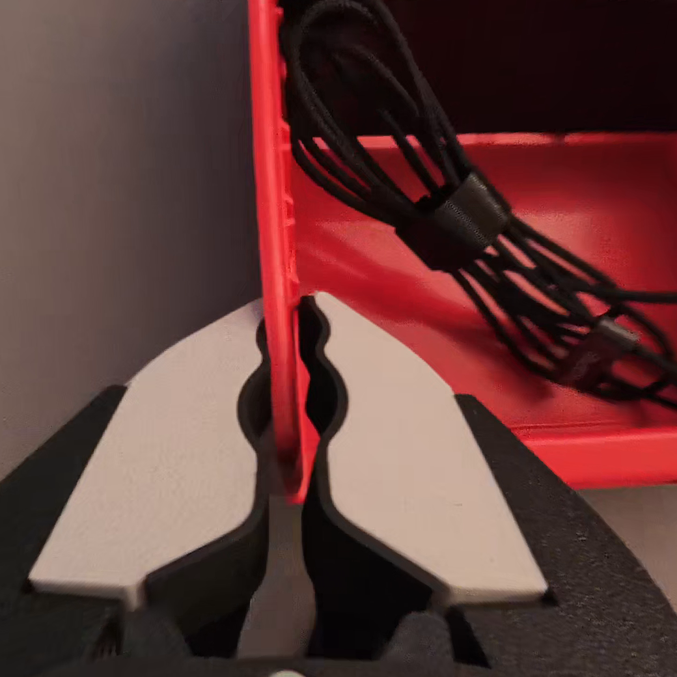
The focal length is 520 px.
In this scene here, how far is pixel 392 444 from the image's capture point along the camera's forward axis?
3.35 inches

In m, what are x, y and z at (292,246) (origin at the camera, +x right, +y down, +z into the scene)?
(-0.016, -0.028, 0.161)

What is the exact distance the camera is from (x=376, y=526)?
0.234 ft

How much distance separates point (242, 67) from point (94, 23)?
0.237 ft

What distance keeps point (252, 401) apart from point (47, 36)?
9.13 inches

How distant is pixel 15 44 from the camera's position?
225 mm

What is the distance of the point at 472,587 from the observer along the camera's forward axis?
0.07m

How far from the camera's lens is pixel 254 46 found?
0.13 metres

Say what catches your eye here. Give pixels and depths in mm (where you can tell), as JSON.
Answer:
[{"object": "black divider", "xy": [581, 52], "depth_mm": 192}, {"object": "red bin", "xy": [273, 133], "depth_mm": 126}, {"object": "bundled black cable", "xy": [446, 214]}]

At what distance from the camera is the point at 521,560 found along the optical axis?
69 mm

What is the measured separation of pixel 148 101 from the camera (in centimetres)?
22.9

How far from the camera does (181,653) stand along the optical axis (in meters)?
0.06

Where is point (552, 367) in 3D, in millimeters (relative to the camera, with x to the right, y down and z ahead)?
(83, 12, 217)
